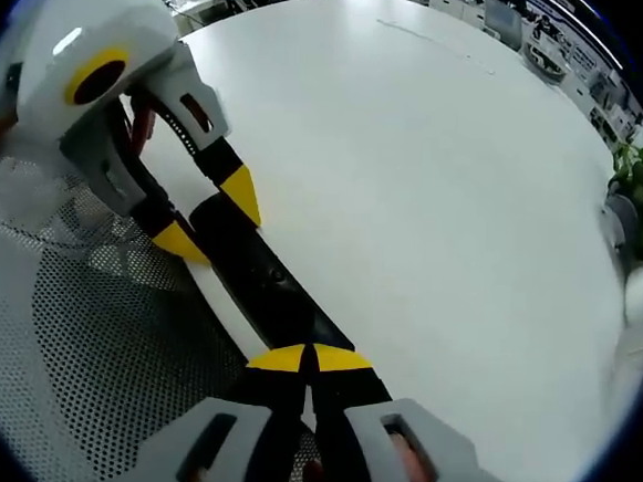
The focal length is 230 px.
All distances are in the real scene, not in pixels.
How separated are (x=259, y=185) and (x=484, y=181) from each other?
21.4 centimetres

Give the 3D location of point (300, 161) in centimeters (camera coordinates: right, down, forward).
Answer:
(-1.8, -6.9, 19.4)

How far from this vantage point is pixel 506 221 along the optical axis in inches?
6.69

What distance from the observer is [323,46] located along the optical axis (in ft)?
0.95

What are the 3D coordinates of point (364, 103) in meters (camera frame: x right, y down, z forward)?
(0.050, -0.152, 0.224)

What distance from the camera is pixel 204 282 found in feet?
0.51

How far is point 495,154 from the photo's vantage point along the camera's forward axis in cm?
19.9

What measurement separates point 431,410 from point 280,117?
0.29 meters

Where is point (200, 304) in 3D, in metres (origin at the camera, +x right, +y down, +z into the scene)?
(-0.087, 0.047, 0.149)

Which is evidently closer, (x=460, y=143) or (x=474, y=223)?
(x=474, y=223)

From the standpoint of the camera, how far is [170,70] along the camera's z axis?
7.5cm

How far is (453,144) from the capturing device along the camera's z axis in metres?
0.20

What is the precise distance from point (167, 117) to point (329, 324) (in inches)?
6.21

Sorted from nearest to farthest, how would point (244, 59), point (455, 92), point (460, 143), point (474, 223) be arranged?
1. point (474, 223)
2. point (460, 143)
3. point (455, 92)
4. point (244, 59)

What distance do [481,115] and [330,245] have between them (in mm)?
279

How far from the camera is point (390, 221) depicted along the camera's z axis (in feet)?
0.56

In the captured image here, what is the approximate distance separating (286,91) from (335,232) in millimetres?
194

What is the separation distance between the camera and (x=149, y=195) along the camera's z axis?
109mm

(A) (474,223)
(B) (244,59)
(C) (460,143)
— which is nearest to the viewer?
(A) (474,223)

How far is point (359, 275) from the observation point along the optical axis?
15.8 centimetres

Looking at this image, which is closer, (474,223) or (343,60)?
(474,223)

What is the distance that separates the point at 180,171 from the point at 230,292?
0.461 ft

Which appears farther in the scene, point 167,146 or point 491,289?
point 167,146
